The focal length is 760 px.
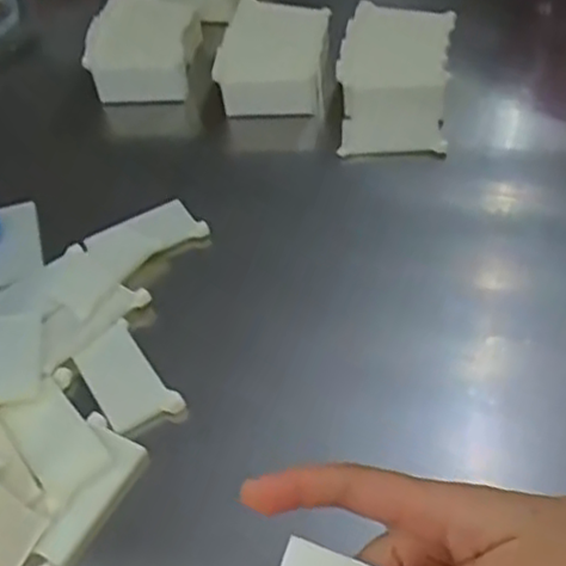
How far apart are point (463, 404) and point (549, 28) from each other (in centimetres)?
106.0

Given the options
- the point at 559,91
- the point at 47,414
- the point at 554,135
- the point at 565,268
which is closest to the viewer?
the point at 47,414

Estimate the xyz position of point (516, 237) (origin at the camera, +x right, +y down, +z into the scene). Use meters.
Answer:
(0.455, -0.089, 1.481)

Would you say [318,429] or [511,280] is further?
[318,429]

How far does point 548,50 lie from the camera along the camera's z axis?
820mm

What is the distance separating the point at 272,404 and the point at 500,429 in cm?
52.7

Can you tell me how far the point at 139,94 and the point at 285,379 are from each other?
3.721 ft

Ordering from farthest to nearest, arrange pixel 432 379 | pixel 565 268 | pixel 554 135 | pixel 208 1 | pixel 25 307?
pixel 432 379, pixel 565 268, pixel 554 135, pixel 208 1, pixel 25 307

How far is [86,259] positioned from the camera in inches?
19.51

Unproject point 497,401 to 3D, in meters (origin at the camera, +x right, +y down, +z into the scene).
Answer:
(0.483, 0.268, 1.700)

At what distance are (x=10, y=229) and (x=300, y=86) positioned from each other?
239mm

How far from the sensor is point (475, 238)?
149.1 cm

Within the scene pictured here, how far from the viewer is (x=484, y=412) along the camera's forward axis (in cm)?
171.6

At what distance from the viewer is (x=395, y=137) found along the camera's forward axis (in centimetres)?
58.0

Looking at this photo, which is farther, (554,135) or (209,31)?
(554,135)

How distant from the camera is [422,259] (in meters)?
1.54

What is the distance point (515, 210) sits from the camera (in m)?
1.43

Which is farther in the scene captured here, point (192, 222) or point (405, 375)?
point (405, 375)

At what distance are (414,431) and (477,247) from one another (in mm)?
485

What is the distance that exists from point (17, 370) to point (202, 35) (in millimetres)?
378

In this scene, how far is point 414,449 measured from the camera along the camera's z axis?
1.78 m

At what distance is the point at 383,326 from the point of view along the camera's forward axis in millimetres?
1656

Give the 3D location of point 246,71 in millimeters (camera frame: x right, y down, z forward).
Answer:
(-28, -161, 588)
